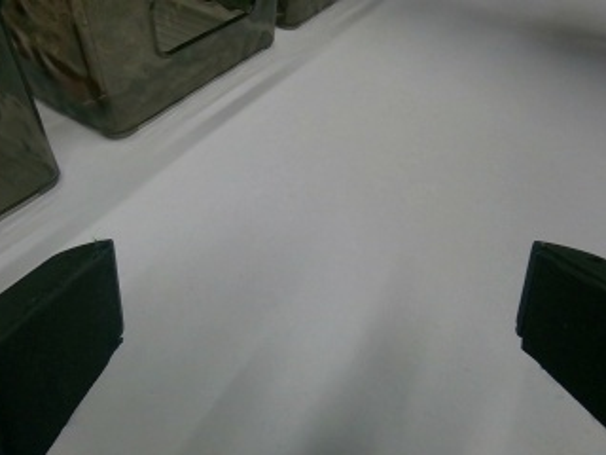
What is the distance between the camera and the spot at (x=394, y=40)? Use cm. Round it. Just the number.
32
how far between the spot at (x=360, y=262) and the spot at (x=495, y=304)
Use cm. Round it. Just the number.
6
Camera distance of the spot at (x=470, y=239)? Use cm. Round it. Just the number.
20
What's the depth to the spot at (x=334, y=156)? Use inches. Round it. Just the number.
9
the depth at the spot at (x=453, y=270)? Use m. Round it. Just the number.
0.18
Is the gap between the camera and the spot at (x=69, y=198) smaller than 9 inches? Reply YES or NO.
YES
